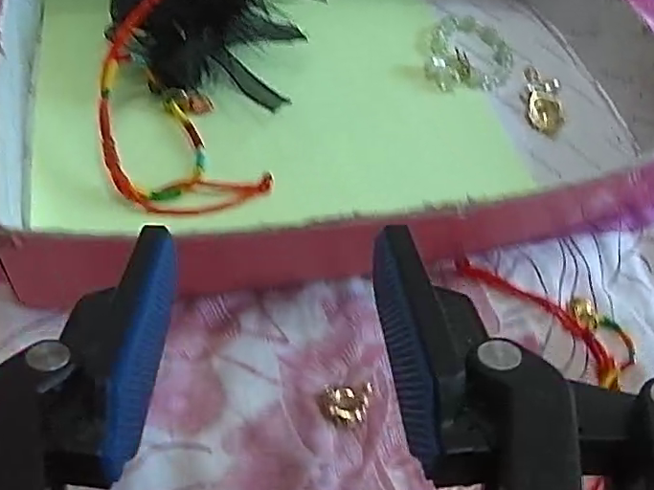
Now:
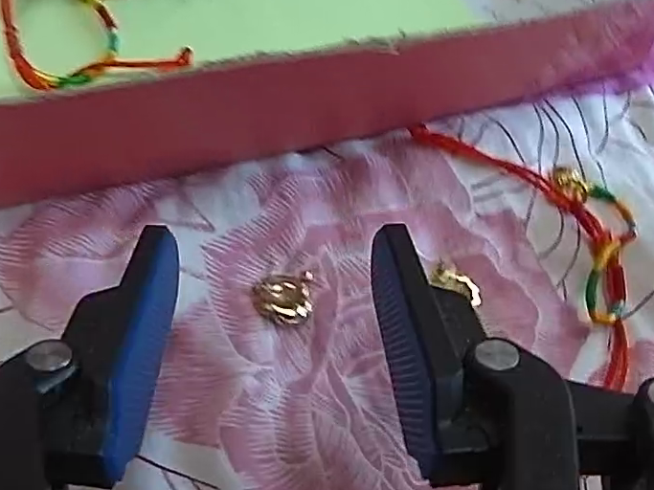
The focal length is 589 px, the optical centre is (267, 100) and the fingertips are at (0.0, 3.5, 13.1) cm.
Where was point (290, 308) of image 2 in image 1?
[348, 411]
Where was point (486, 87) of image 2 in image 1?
[521, 226]
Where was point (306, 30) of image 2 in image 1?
[370, 162]
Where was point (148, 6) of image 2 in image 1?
[230, 125]
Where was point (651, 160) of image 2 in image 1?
out of view
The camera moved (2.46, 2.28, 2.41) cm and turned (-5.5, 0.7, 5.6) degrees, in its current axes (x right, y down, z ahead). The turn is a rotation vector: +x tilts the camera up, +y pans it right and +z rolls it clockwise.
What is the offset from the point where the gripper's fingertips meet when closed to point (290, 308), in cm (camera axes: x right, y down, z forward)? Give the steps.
In image 1: (348, 411)
Lens distortion: too large to triangulate
Depth by eye: about 14.1 cm
Right of the camera: about 0.6 cm
Down from the camera: about 5.2 cm
Offset = (right, down, depth) - fingertips = (0.6, 5.2, 14.1) - (0.0, 3.5, 13.1) = (0.6, 1.7, 1.0) cm
Is that point where the fingertips would close? no
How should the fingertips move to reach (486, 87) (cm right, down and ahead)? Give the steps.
In image 1: (521, 226)
Lens distortion: too large to triangulate
Depth by eye: about 17.0 cm
Right of the camera: about 6.7 cm
Down from the camera: about -0.4 cm
Offset = (right, down, depth) - fingertips = (6.7, -0.4, 17.0) - (0.0, 3.5, 13.1) = (6.7, -3.9, 3.9) cm
Is that point where the fingertips would close? no
